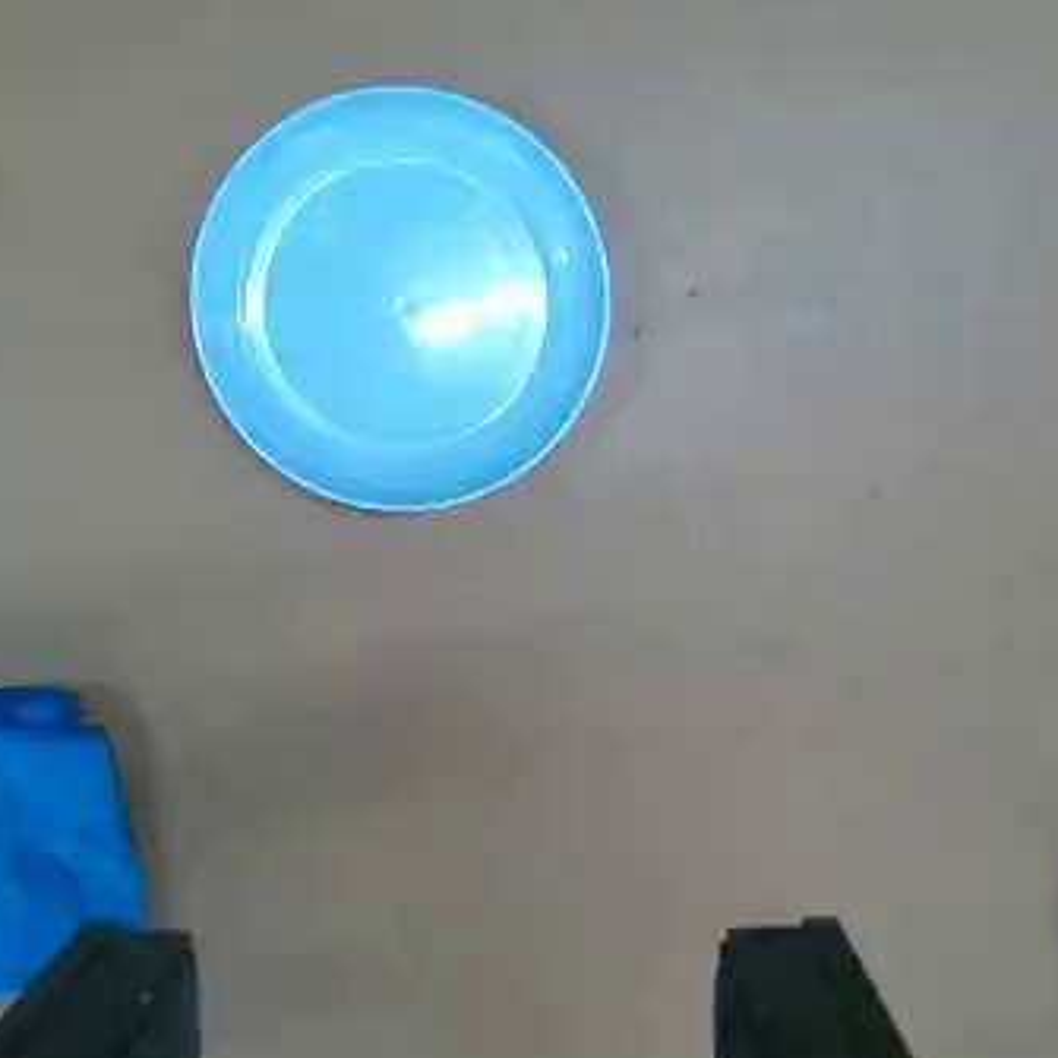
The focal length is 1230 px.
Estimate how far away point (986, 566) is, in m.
0.626
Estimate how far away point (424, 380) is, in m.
0.597
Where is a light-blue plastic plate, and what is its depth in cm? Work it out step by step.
Pixel: (396, 263)
Edge pixels: (399, 86), (399, 510)
Apparent size = 510 − 86 = 424 px
Actual size ≈ 19.8 cm
Depth = focal length × actual size ÷ apparent size = 1230 × 19.8 ÷ 424 = 57.4 cm
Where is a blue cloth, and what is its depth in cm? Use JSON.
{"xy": [4, 784], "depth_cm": 58.0}
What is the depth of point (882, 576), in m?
0.625
